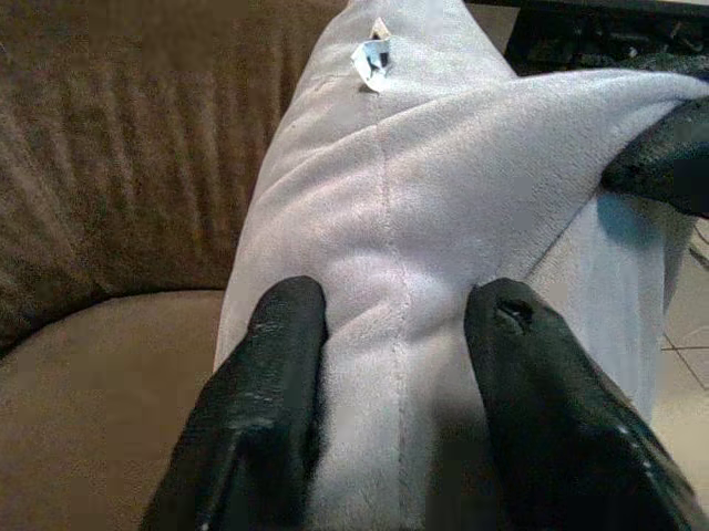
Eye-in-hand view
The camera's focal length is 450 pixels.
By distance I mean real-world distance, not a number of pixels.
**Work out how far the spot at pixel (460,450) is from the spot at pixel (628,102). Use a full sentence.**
The segment joining the spot at pixel (460,450) and the spot at pixel (628,102) has a length of 8.4 centimeters.

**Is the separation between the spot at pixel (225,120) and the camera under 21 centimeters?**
no

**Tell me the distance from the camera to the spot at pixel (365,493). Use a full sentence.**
The image puts the spot at pixel (365,493) at a depth of 7.1 centimeters.

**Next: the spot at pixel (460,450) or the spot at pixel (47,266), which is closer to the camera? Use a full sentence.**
Out of the spot at pixel (460,450) and the spot at pixel (47,266), closest to the camera is the spot at pixel (460,450).

